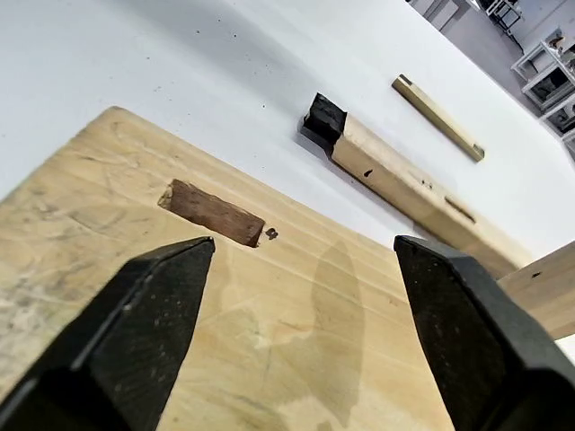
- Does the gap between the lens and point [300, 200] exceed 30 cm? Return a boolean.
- False
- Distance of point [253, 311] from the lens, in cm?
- 9.9 cm.
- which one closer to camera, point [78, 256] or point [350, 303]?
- Point [78, 256].
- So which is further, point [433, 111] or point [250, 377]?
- Point [433, 111].
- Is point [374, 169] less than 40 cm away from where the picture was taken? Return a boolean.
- True
